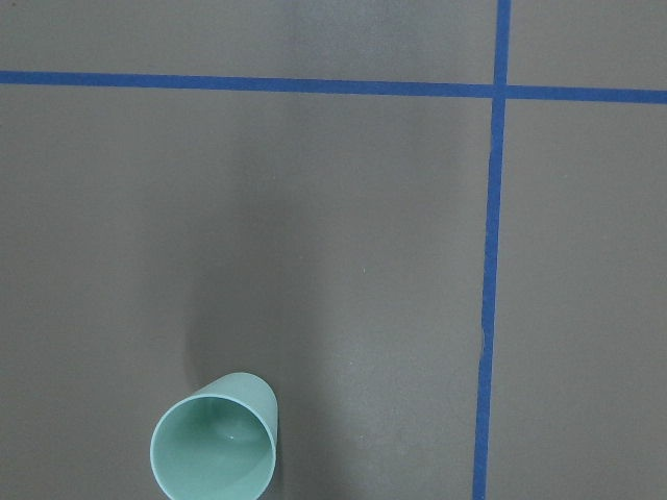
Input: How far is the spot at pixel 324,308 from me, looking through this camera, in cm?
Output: 37.4 cm.
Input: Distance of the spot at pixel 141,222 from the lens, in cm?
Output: 37.7 cm.
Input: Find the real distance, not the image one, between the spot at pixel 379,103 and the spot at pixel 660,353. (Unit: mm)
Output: 288 mm.
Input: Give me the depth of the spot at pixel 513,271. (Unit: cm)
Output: 36.9 cm.
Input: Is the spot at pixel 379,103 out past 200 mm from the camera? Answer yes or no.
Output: Yes.
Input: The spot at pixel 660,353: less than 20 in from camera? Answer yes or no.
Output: Yes.
